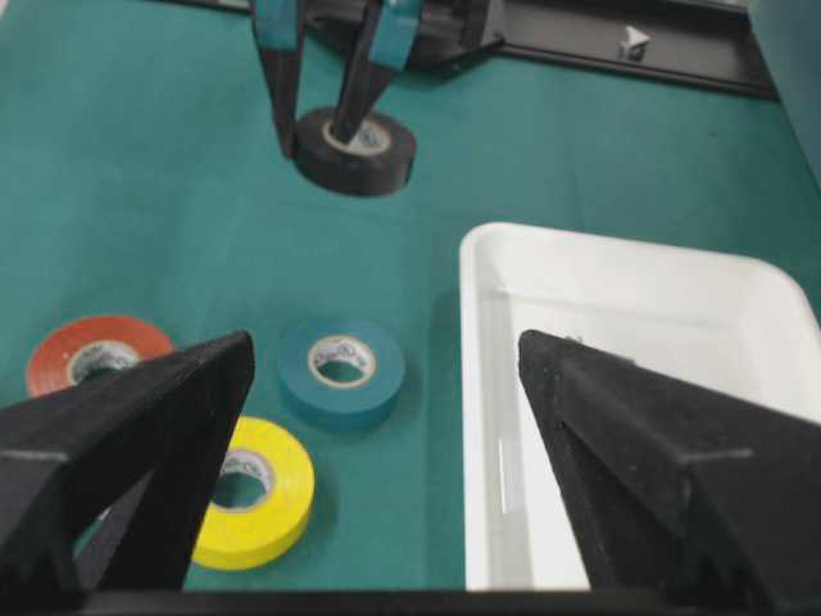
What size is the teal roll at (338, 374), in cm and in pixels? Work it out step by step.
Actual size ≈ 6.7 cm
Opposite edges: (279, 374), (403, 374)
Size in the image = 403 - 279 = 124 px
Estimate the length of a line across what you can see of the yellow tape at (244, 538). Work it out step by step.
Actual size ≈ 7.0 cm
Opposite edges: (238, 569), (286, 432)
Size in the image = √((286 - 238)² + (569 - 432)²) = 145 px
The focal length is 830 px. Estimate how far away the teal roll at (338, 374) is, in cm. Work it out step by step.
Depth = focal length × actual size / size in the image = 830 × 6.7 / 124 = 44.8 cm
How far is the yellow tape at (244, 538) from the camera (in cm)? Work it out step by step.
Depth = focal length × actual size / size in the image = 830 × 7.0 / 145 = 40.1 cm
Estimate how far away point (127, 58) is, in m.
0.649
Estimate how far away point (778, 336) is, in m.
0.518
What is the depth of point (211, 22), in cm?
70.9
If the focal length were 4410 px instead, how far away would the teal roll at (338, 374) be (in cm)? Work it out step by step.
Depth = focal length × actual size / size in the image = 4410 × 6.7 / 124 = 238.3 cm
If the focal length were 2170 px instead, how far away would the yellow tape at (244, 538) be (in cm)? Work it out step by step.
Depth = focal length × actual size / size in the image = 2170 × 7.0 / 145 = 104.8 cm
